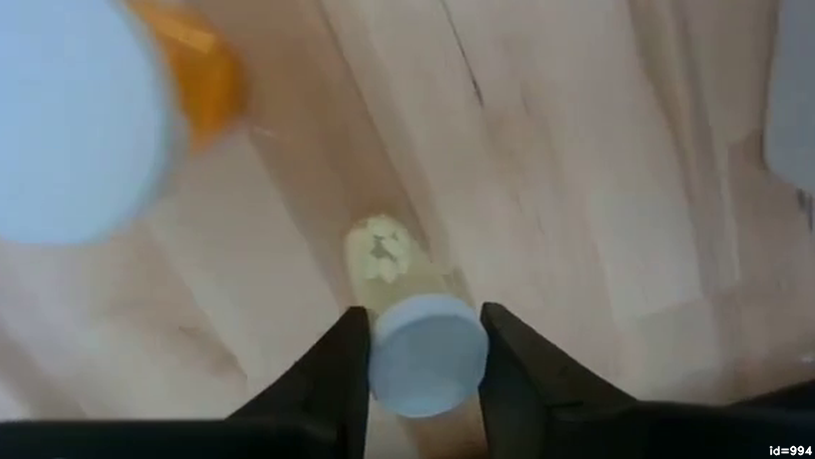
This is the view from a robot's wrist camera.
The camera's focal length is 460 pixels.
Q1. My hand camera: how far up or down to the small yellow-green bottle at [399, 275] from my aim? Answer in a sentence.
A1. The up/down offset of the small yellow-green bottle at [399, 275] from the tool axis, in the gripper's own frame, is 0.9 cm up.

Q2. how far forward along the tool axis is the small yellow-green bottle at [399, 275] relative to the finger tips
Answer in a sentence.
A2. The small yellow-green bottle at [399, 275] lies ahead of the gripper tips, along the gripper axis, by 1.1 cm.

